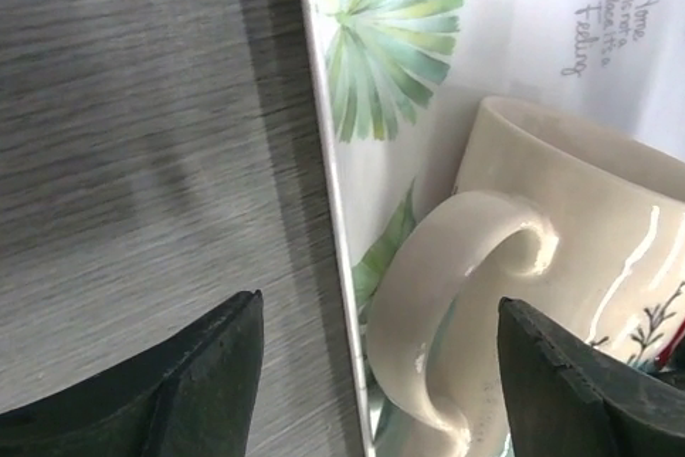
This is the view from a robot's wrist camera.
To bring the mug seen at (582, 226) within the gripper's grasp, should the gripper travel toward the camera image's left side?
no
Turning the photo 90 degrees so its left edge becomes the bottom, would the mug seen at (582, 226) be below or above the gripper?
above
